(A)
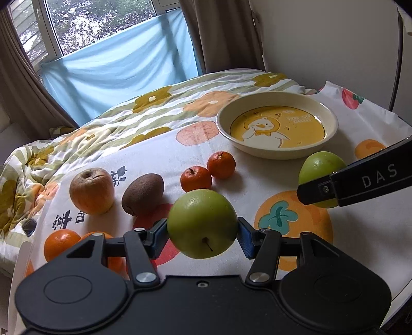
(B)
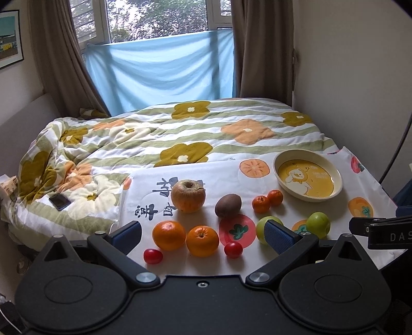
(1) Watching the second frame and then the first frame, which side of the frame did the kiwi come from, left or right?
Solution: Right
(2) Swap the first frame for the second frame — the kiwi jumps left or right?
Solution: Right
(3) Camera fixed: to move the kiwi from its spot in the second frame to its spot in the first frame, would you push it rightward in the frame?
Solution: No
